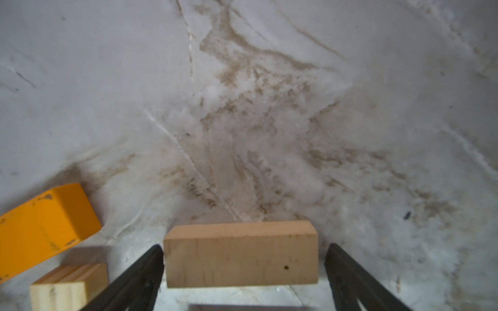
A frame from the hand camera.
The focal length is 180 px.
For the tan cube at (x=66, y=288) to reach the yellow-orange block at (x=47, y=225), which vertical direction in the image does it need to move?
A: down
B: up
B
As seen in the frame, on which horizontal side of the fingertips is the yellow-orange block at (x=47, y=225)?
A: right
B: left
B
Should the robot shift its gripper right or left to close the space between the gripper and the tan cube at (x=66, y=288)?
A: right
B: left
B
